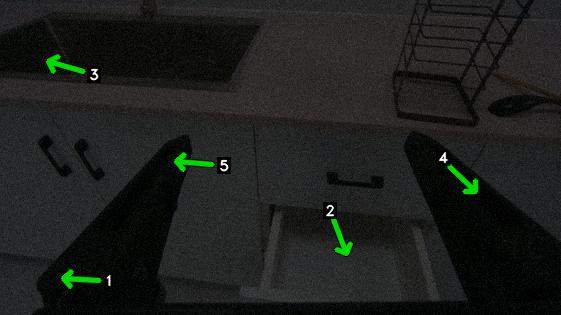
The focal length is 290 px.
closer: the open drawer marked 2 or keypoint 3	the open drawer marked 2
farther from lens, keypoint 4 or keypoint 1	keypoint 4
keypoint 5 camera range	0.11 meters
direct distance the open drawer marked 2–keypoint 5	0.66 meters
